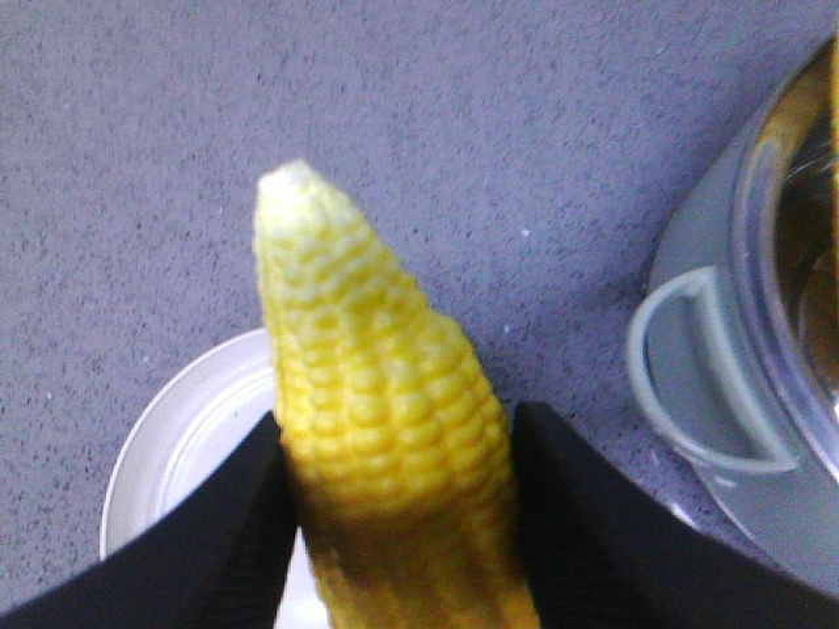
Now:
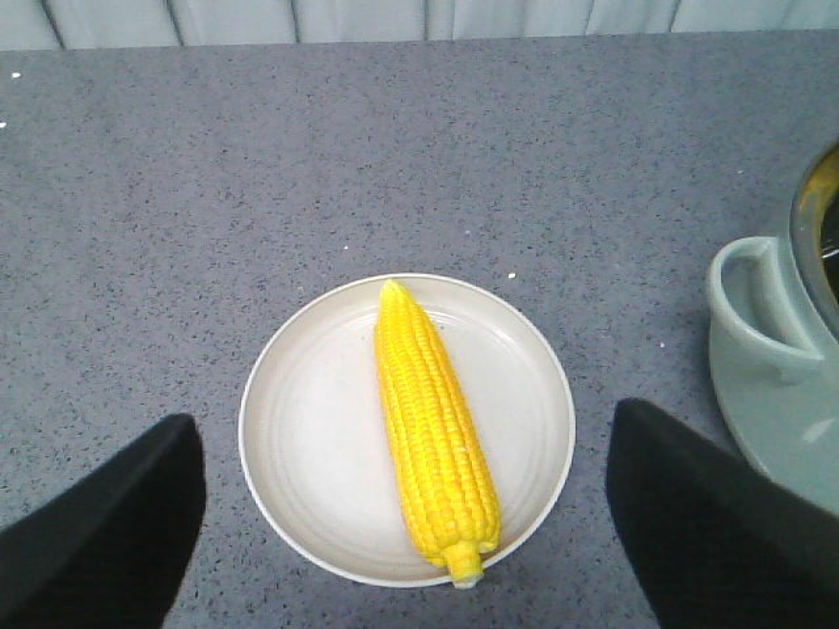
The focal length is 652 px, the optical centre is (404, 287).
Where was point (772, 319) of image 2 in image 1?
[719, 387]
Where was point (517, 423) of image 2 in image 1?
hidden
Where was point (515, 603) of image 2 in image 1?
out of view
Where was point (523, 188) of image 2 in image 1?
[394, 140]
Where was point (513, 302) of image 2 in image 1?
hidden
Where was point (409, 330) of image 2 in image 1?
hidden
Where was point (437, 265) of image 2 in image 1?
hidden
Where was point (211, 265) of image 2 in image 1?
[29, 352]
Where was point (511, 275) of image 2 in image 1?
hidden
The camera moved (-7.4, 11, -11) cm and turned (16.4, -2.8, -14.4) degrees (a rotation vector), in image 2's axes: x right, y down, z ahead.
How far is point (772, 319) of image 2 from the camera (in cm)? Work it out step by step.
Same point in image 1: (719, 387)
Lens distortion: small
Without the rotation = (719, 387) rotated by (-16.4, 2.8, 14.4) degrees = (732, 691)
Parallax in y = 691 − 319 = 372 px
Pixels from centre = 691 − 287 = 404 px
Depth = (focal length × move down − pixels from centre × move ahead) ÷ parallax = (652 × 11 − 404 × (-11)) ÷ 372 = (7172 − (-4444)) ÷ 372 = 11616 ÷ 372 = 31.2 cm
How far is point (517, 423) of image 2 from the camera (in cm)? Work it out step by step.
Same point in image 1: hidden, so can't triangulate
Depth ≈ 39.2 cm
